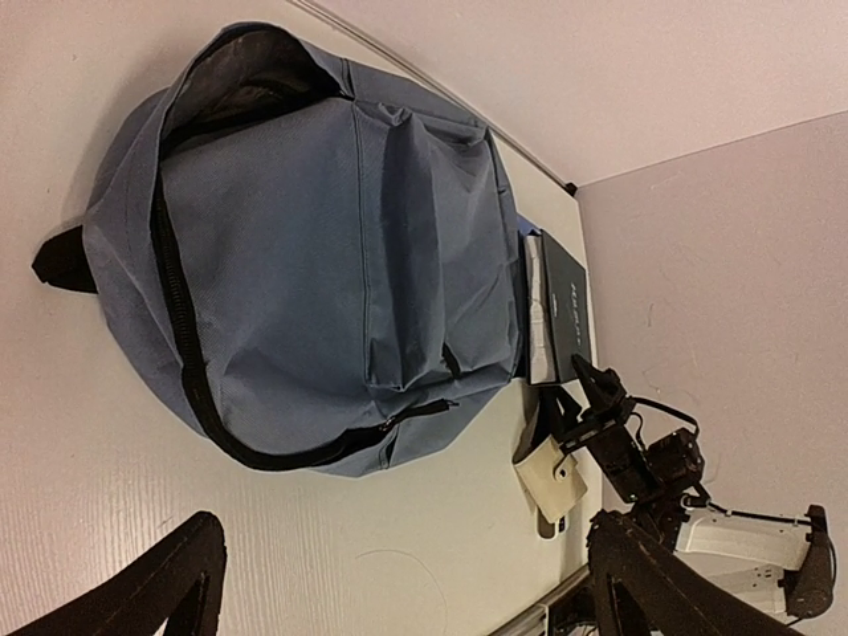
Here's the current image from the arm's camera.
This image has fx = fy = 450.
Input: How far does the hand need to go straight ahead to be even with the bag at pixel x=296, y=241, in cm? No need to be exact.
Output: ~19 centimetres.
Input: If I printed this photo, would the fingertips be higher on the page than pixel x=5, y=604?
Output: Yes.
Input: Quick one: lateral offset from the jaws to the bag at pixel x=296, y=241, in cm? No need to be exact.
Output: Left: 7 centimetres.
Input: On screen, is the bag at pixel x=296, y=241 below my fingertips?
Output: No.
